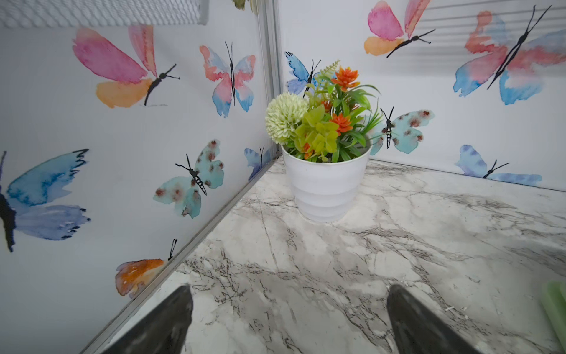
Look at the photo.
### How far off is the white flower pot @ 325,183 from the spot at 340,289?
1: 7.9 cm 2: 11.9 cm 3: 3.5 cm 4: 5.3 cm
2

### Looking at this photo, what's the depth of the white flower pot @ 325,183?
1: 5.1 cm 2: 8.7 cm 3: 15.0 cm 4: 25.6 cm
4

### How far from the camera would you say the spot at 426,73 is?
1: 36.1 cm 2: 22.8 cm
1

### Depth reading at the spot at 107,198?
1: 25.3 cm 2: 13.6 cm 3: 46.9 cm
1

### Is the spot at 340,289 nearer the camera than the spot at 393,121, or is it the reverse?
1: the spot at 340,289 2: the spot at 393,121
1

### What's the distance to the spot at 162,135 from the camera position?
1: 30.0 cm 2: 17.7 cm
1

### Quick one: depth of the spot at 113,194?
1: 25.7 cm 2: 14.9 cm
1

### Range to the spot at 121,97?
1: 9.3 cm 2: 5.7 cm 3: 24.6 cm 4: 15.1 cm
3

